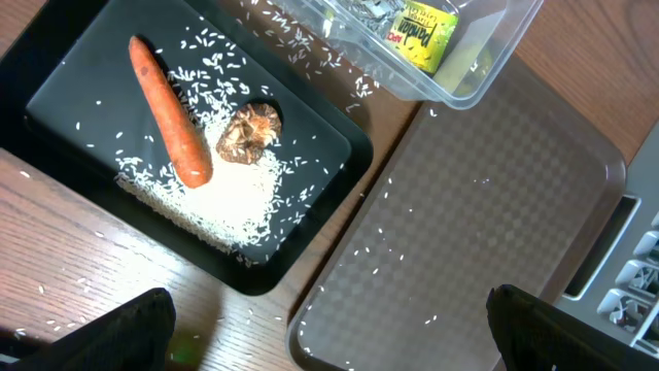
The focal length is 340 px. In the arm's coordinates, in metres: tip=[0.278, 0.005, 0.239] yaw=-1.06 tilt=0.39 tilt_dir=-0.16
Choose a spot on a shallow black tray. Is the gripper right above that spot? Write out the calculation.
Shallow black tray: pixel (65, 65)
Going straight down, the gripper lands at: (269, 182)
Offset right in the image: about -0.168 m
Offset up in the image: about 0.103 m
Image right, in the arm's axes = (cos(yaw), sin(yaw)) = (cos(-1.06), sin(-1.06)) = (0.489, -0.872)
Image up, in the arm's axes = (-sin(yaw), cos(yaw)) = (0.872, 0.489)
Move = offset right * image right + offset up * image up = -0.168 * (0.489, -0.872) + 0.103 * (0.872, 0.489) = (0.008, 0.197) m
New position = tip + move = (0.278, 0.005) + (0.008, 0.197) = (0.286, 0.202) m
Length of the move = sqrt(0.008^2 + 0.197^2) = 0.197 m
Lined up (within 0.02 m)? 0.197 >= 0.02, so no
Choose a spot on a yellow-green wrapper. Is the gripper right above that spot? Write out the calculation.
Yellow-green wrapper: pixel (424, 26)
Going straight down, the gripper lands at: (269, 182)
Offset right in the image: about 0.150 m
Offset up in the image: about 0.155 m
Image right, in the arm's axes = (cos(yaw), sin(yaw)) = (cos(-1.06), sin(-1.06)) = (0.489, -0.872)
Image up, in the arm's axes = (-sin(yaw), cos(yaw)) = (0.872, 0.489)
Move = offset right * image right + offset up * image up = 0.150 * (0.489, -0.872) + 0.155 * (0.872, 0.489) = (0.209, -0.055) m
New position = tip + move = (0.278, 0.005) + (0.209, -0.055) = (0.487, -0.050) m
Length of the move = sqrt(0.209^2 + (-0.055)^2) = 0.216 m
Lined up (within 0.02 m)? 0.216 >= 0.02, so no
